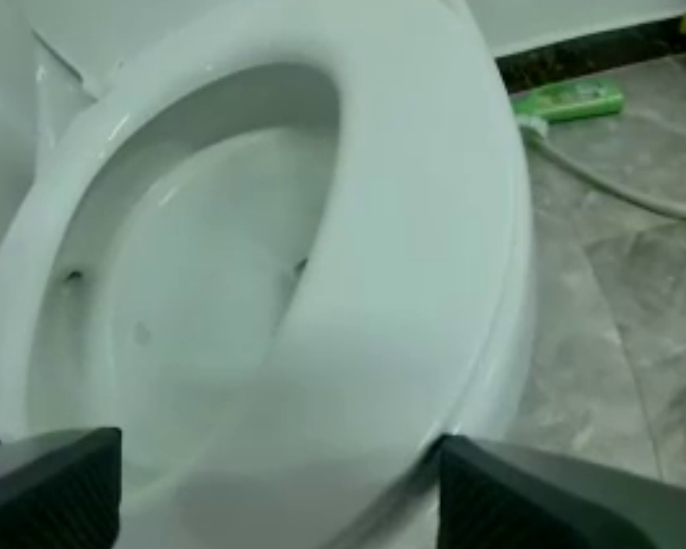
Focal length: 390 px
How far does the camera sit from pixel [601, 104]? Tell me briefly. Estimated at 25.0 inches.
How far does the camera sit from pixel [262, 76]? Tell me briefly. Estimated at 10.7 inches.
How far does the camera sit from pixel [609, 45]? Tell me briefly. Estimated at 26.1 inches.
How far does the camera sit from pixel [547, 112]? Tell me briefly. Estimated at 26.0 inches.
